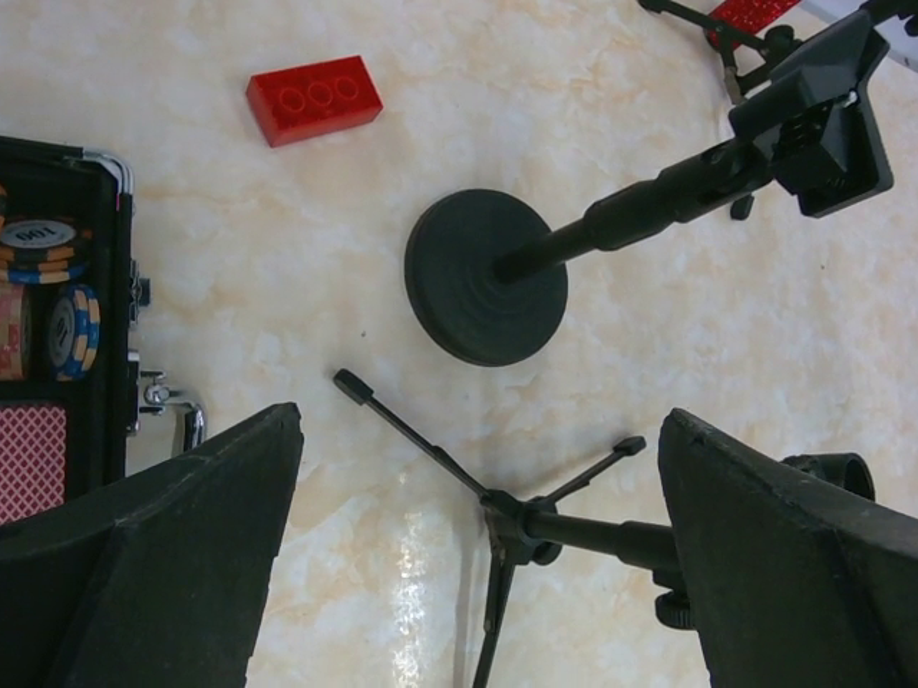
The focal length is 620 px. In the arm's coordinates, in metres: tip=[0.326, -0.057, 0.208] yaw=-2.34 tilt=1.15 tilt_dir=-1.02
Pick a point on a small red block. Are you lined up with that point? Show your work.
Small red block: at (313, 99)
Where the gripper would land if lowered vertically: (288, 453)
Error right in the picture ~ -0.006 m, ignoring height (the point only appears right of the landing spot because of the viewpoint)
Error up in the picture ~ 0.183 m
Picture right, in the arm's axes = (cos(yaw), sin(yaw)) = (cos(-2.34), sin(-2.34)) = (-0.696, -0.718)
Picture up, in the arm's axes = (-sin(yaw), cos(yaw)) = (0.718, -0.696)
Move = error right * picture right + error up * picture up = -0.006 * (-0.696, -0.718) + 0.183 * (0.718, -0.696) = (0.136, -0.123) m
Target = tip + move = (0.326, -0.057) + (0.136, -0.123) = (0.462, -0.180) m
Length of the move = sqrt(0.136**2 + (-0.123)**2) = 0.183 m
Lined up (within 0.02 m)? 0.183 >= 0.02, so no
